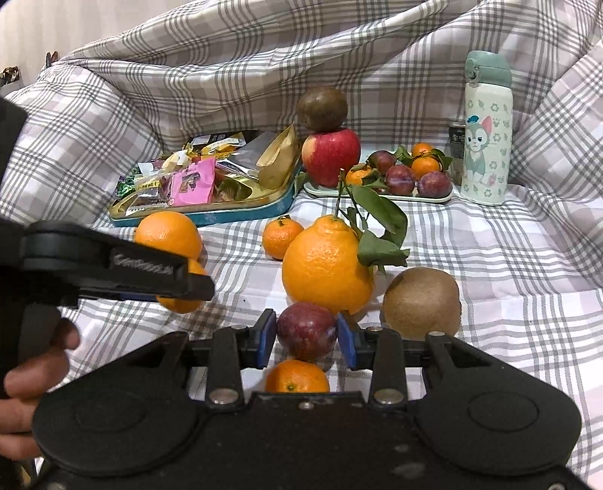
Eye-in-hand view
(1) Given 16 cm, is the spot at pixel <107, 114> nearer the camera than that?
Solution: no
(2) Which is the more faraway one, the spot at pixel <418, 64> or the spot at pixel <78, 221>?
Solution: spot at pixel <78, 221>
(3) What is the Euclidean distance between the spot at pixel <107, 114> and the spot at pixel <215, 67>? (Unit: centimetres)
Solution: 23.6
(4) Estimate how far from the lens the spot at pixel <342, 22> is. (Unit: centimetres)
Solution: 30.7
